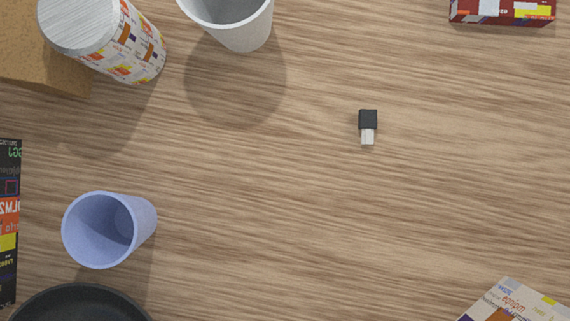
The Euclidean distance from the can located at (x=104, y=37) to the plug located at (x=367, y=125) measures 244 mm.
Measured from the camera, pixel (x=100, y=21) is 332 mm away.
The cup located at (x=106, y=227) and pixel (x=100, y=21) sit about 200 mm from each other.
